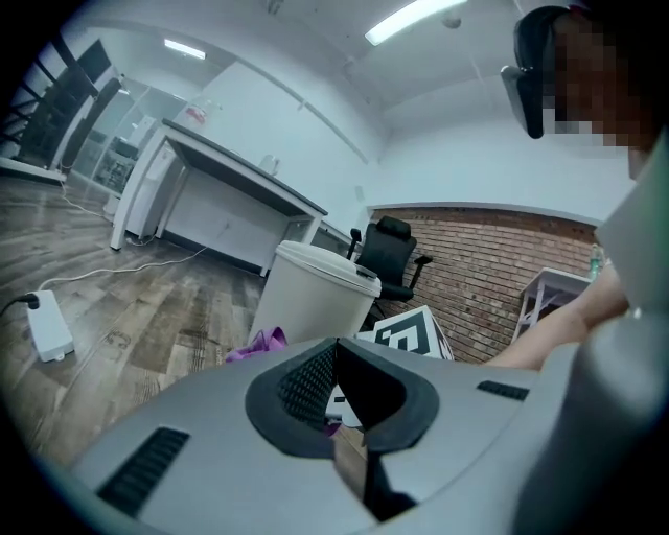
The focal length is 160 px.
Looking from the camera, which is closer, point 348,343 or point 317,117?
point 348,343

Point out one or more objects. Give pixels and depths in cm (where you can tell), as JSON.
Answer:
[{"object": "black office chair", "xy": [389, 251], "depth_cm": 146.4}, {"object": "bin", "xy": [314, 295], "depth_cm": 26.7}, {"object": "desk", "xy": [243, 175], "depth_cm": 77.7}, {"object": "cloth", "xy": [257, 343]}]

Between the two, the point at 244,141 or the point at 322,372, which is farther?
the point at 244,141

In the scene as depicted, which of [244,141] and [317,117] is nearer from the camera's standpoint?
[244,141]

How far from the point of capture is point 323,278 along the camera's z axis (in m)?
0.262

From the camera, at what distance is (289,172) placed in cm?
160.0

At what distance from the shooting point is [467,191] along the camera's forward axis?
117.4 centimetres

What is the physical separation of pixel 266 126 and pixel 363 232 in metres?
1.803

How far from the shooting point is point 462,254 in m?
1.193

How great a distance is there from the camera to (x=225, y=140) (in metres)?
1.139

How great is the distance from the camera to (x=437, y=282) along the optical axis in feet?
4.245

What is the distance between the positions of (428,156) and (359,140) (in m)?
1.026

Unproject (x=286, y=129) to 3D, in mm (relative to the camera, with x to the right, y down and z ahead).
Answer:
(-538, -1511, 1460)

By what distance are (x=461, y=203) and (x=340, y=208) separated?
4.645 feet

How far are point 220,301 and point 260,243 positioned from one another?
3.340 feet

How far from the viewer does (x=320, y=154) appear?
1.761m

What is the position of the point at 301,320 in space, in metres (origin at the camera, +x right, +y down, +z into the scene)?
(-0.059, 0.107, 0.274)

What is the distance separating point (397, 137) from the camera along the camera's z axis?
220.5 centimetres
